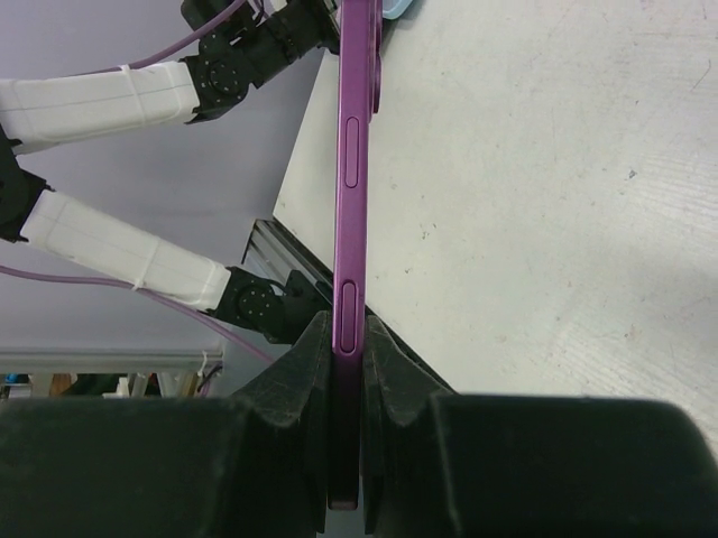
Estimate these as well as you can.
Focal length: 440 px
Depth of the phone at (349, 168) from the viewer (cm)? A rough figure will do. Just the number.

11

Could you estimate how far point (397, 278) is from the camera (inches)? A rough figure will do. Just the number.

19

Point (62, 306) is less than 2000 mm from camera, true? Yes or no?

yes

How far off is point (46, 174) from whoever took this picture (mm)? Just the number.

620

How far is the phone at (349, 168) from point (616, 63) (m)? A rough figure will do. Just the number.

0.31

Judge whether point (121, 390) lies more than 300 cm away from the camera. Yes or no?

no

